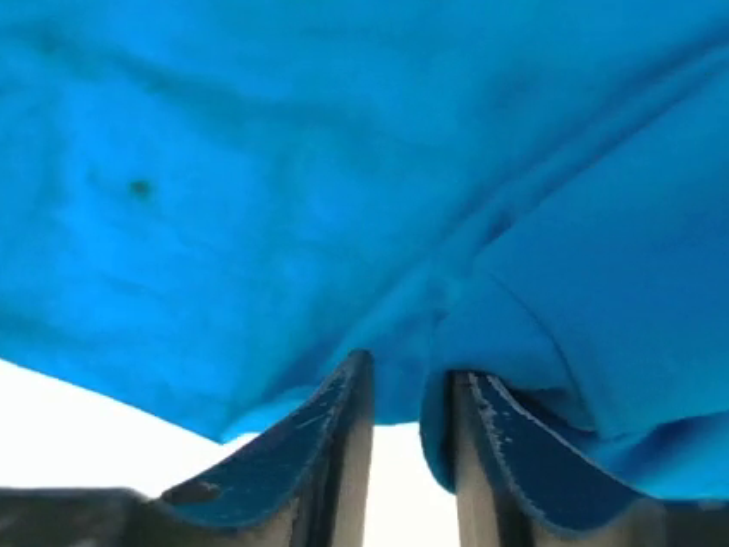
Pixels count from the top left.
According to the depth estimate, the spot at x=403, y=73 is 17.4 cm from the camera.
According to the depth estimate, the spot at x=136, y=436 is 25.4 cm from the camera.
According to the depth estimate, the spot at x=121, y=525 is 4.2 cm from the camera.
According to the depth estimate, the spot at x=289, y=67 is 18.3 cm from the camera.
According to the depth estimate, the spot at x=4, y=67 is 20.6 cm from the camera.
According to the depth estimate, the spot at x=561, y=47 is 16.1 cm from the camera.
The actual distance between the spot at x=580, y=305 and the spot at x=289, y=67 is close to 9.9 cm.
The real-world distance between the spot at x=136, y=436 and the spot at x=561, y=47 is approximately 19.7 cm.
